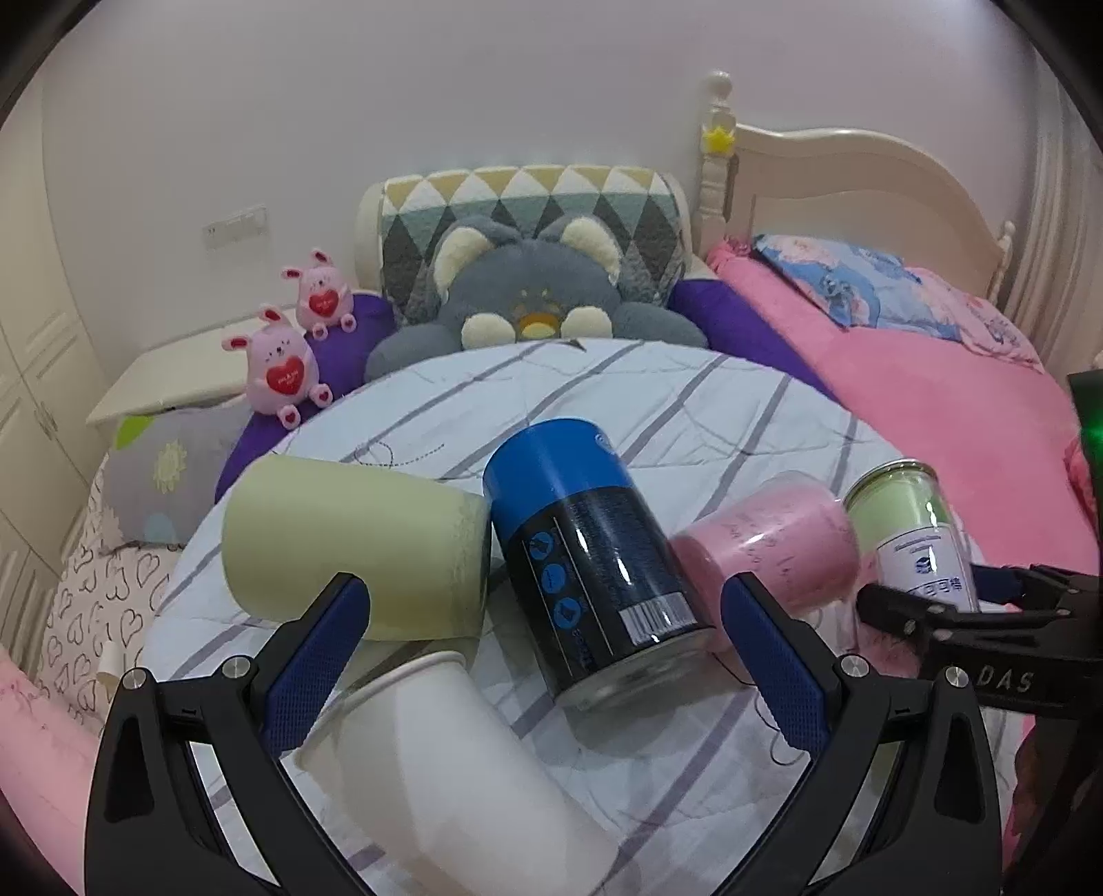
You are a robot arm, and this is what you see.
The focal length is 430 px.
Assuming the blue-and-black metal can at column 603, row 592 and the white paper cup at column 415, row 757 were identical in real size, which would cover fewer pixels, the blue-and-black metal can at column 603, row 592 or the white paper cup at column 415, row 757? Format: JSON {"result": "the blue-and-black metal can"}
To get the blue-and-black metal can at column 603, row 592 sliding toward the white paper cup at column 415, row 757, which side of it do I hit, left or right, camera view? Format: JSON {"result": "right"}
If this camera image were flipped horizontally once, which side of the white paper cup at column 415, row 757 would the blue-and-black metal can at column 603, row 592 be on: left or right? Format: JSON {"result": "left"}
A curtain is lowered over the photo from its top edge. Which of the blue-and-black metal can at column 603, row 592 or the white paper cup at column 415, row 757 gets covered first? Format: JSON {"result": "the blue-and-black metal can"}
